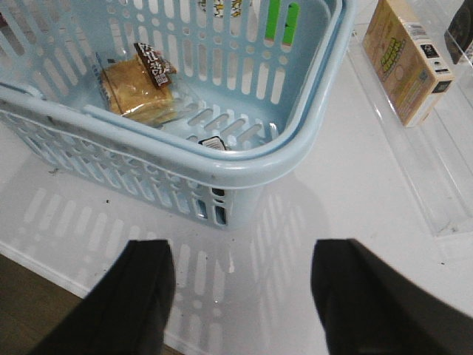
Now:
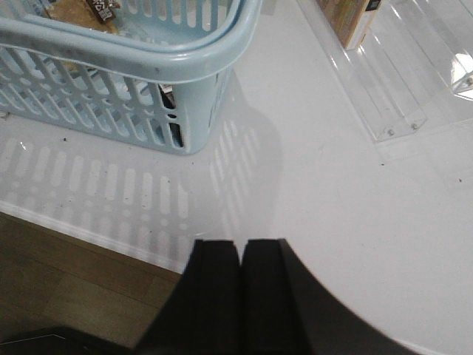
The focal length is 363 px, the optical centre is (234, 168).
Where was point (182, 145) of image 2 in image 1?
[224, 223]
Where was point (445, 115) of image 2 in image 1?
out of view
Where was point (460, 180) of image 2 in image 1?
out of view
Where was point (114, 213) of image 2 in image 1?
hidden
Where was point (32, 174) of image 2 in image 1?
[71, 235]
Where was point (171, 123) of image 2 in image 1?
[216, 206]
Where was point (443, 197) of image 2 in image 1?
out of view
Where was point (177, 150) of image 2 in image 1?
[219, 226]
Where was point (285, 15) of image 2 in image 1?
[341, 84]
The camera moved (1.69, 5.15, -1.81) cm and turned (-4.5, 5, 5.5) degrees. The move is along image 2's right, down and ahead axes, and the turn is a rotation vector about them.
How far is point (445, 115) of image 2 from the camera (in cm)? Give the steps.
In image 1: out of view, so can't triangulate
Depth by eye ≈ 45.5 cm
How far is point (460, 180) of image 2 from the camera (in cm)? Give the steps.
In image 1: out of view, so can't triangulate
Depth by eye ≈ 41.2 cm
